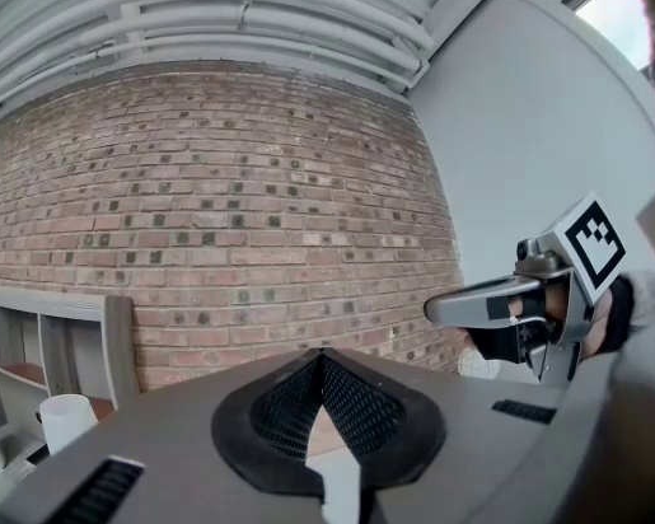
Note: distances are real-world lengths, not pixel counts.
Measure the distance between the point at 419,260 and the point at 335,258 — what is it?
1.325 ft

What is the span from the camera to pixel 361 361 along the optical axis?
92 mm

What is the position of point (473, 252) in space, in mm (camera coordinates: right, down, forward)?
(749, -47, 855)

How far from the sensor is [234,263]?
1.749ft

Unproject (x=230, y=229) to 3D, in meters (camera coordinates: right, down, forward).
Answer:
(-0.296, -0.100, 0.546)

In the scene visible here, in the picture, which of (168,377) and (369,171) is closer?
(168,377)

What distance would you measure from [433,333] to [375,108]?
123.9 centimetres

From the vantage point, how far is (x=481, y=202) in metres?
0.799

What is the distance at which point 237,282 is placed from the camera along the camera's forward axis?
527mm

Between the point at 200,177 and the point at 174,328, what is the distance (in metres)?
0.482

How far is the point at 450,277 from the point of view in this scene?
2.844 feet

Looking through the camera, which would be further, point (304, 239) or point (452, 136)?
point (452, 136)

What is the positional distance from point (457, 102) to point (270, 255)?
1.320m

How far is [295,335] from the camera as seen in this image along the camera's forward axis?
1.838 ft

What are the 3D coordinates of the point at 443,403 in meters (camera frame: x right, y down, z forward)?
(0.038, 0.046, 0.050)

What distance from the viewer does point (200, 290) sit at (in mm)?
484

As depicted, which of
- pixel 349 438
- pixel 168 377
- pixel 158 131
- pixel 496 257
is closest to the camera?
pixel 349 438

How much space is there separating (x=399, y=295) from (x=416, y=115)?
1.263 meters

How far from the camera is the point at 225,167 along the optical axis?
571 millimetres

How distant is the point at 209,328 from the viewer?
47.5 cm

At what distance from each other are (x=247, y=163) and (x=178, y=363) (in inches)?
26.62

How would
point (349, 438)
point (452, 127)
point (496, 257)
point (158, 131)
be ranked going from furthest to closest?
point (452, 127) → point (496, 257) → point (158, 131) → point (349, 438)

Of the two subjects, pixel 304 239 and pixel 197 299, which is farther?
pixel 304 239
